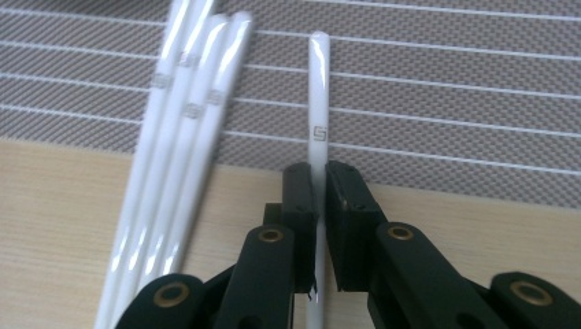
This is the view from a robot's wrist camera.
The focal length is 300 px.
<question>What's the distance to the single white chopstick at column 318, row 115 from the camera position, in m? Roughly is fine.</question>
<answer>~0.11m.</answer>
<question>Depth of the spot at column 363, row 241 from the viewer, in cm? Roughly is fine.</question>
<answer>~7cm.</answer>
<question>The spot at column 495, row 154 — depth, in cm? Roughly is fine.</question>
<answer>~10cm.</answer>
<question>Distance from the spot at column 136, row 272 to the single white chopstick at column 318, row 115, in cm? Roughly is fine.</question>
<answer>~9cm.</answer>
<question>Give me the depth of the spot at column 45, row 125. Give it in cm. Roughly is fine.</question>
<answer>~12cm.</answer>
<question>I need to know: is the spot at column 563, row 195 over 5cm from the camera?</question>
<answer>Yep.</answer>
